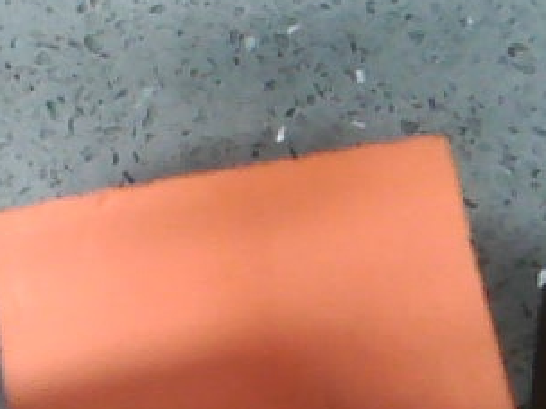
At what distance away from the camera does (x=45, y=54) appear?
173 millimetres

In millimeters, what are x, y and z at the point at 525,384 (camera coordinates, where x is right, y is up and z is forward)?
(46, -33, 169)

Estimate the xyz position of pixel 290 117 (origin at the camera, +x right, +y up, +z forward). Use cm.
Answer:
(0.3, 1.7, 17.5)

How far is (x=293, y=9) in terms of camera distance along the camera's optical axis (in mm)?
180

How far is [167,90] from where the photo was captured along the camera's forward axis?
174 millimetres

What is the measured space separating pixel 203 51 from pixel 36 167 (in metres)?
0.041

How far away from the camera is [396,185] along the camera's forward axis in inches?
4.39

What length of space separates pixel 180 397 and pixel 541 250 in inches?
3.74

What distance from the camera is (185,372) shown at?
0.104m

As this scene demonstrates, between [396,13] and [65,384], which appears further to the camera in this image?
[396,13]

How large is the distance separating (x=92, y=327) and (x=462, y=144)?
9.7 cm

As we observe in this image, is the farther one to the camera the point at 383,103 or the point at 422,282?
the point at 383,103

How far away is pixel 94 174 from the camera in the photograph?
169 millimetres

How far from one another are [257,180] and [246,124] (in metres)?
0.065

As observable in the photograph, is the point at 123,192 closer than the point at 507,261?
Yes

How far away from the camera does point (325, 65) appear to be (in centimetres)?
17.8

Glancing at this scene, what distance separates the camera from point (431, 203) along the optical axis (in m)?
0.112

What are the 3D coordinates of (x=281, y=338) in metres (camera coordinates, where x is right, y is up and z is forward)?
(0.001, -0.016, 0.106)

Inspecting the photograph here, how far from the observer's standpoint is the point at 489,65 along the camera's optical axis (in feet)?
0.594

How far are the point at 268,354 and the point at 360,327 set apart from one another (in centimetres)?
1.1

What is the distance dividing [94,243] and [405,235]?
3.8 cm
